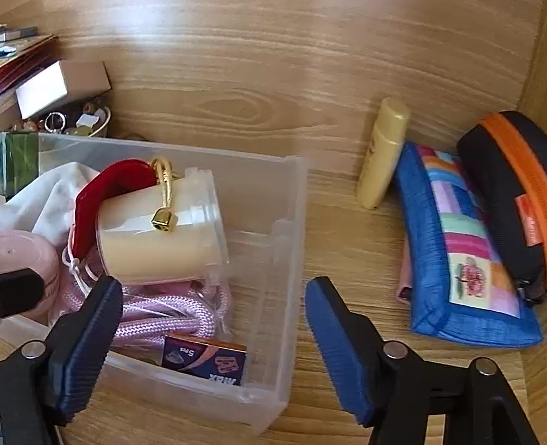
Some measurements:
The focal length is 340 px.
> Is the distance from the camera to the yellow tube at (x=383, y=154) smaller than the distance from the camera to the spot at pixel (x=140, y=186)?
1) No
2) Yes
1)
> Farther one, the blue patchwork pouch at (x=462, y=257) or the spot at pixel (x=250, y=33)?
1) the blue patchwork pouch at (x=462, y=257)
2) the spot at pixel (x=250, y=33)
2)
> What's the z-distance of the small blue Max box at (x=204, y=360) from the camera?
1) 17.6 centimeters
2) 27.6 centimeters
1)
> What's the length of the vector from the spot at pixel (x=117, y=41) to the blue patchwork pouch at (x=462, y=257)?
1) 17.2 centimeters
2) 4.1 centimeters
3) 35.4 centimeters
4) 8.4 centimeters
3)
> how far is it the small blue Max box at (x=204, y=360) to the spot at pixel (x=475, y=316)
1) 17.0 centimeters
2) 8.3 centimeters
1)
